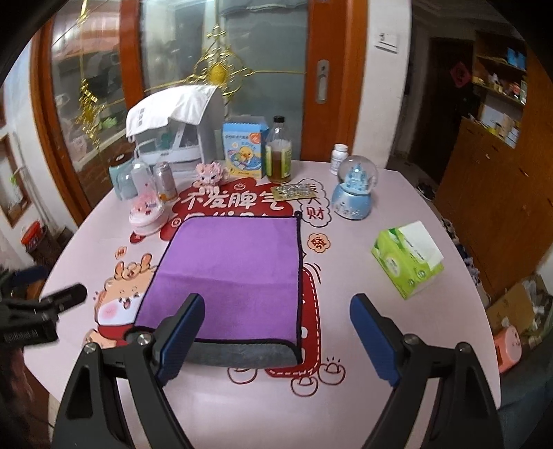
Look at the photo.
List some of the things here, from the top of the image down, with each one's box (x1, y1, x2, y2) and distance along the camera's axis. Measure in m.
white cloth: [126, 85, 224, 140], 0.465 m
blue cardboard box: [222, 115, 269, 179], 0.552 m
brown liquid bottle: [265, 116, 292, 184], 0.537 m
white pill bottle: [330, 143, 348, 175], 0.615 m
light blue cup: [109, 153, 138, 200], 0.496 m
blue snow globe: [331, 155, 378, 220], 0.452 m
pink snow globe: [129, 159, 169, 237], 0.443 m
pink pig figurine: [193, 161, 227, 195], 0.547 m
gray metal can: [153, 162, 177, 201], 0.509 m
purple cloth: [135, 216, 301, 345], 0.391 m
green tissue pack: [372, 221, 443, 299], 0.341 m

